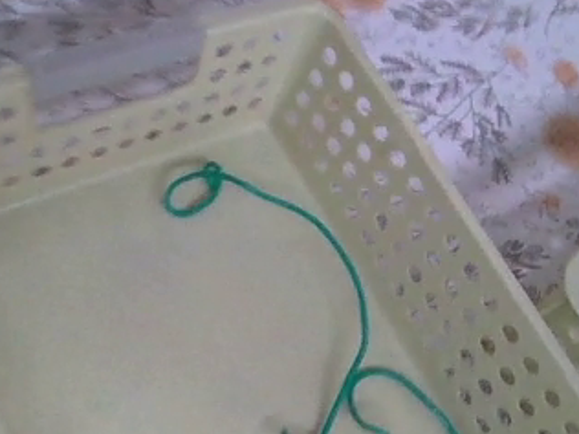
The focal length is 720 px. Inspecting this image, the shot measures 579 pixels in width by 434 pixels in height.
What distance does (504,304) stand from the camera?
30.1 cm

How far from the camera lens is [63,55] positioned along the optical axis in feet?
0.93

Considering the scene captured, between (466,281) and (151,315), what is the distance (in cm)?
14.0

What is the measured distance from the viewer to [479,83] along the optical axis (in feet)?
1.55

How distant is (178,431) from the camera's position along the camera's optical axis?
0.30 meters

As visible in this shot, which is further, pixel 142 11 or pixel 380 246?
pixel 142 11

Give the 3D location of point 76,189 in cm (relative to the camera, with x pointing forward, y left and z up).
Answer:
(34.4, 10.5, 1.4)

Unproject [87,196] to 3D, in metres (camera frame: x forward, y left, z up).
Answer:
(0.345, 0.099, 0.010)

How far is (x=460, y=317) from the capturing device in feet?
1.06

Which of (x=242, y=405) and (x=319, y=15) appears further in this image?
(x=319, y=15)

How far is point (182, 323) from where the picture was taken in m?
0.33

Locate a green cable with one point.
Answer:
(363,321)

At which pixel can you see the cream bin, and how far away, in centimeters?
(405, 198), 33.1 centimeters

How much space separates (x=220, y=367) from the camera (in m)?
0.33

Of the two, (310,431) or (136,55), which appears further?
(310,431)

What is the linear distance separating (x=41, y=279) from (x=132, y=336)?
0.05 meters

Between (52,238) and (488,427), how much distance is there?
22.2 centimetres

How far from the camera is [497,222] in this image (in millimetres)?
424

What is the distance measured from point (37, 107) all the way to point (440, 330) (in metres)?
0.20
